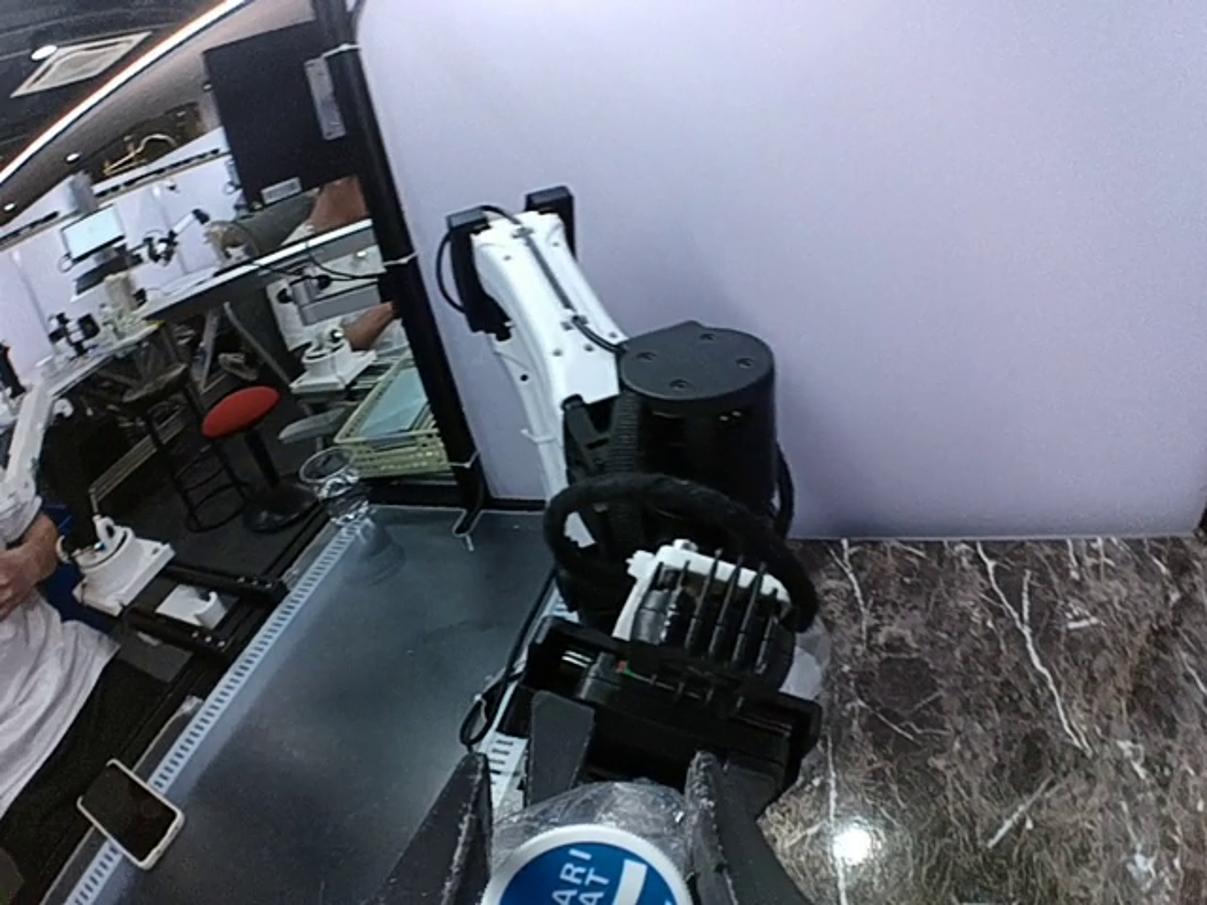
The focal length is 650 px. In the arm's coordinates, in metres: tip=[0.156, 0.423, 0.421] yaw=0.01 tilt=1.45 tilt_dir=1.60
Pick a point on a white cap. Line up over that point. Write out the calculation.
White cap: pixel (581, 870)
Spot straight below the gripper: below the image
Gap right in the image ≈ -0.001 m
Gap up in the image ≈ -0.015 m (measured in the arm's xy plane; from this camera angle, the point appears above the landing spot)
Image right, in the arm's axes = (cos(yaw), sin(yaw)) = (cos(0.01), sin(0.01)) = (1.000, 0.010)
Image up, in the arm's axes = (-sin(yaw), cos(yaw)) = (-0.010, 1.000)
Move = gap right * image right + gap up * image up = -0.001 * (1.000, 0.010) + (-0.015) * (-0.010, 1.000) = (-0.001, -0.015) m
Target = tip + move = (0.156, 0.423) + (-0.001, -0.015) = (0.155, 0.408) m
Distance to move = sqrt((-0.001)^2 + (-0.015)^2) = 0.015 m
Lined up already (within 0.02 m)? 0.015 < 0.02, so yes
